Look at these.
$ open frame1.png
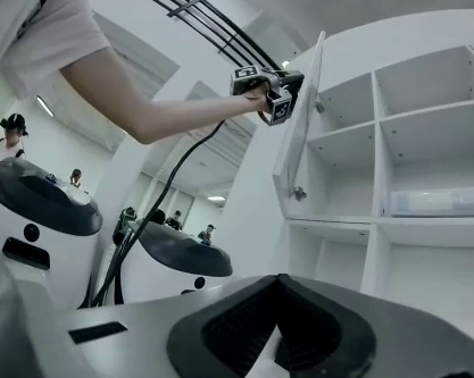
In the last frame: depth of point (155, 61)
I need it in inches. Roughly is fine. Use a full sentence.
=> Point (155, 61) sits 58 inches from the camera.
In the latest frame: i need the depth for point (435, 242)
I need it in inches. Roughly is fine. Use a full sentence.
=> The range from the camera to point (435, 242) is 10 inches.
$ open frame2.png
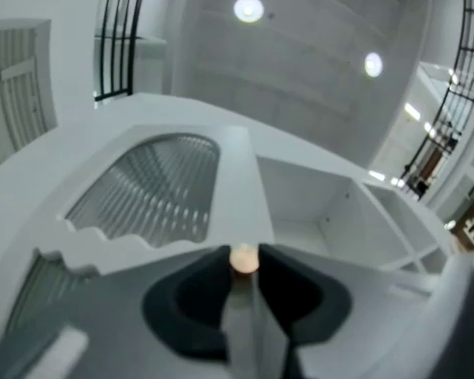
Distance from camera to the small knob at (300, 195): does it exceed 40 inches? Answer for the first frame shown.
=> no
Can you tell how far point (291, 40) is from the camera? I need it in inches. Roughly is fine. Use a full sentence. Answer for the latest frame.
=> The camera depth at point (291, 40) is 98 inches.
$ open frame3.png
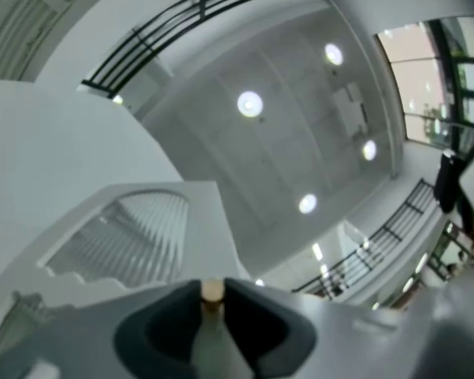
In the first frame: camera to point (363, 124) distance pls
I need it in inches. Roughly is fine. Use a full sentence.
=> The estimated depth of point (363, 124) from the camera is 17 inches.
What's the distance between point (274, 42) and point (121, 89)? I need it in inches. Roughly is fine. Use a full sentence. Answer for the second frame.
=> The actual distance between point (274, 42) and point (121, 89) is close to 135 inches.
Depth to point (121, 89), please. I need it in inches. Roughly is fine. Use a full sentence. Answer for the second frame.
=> The camera is separated from point (121, 89) by 56 inches.
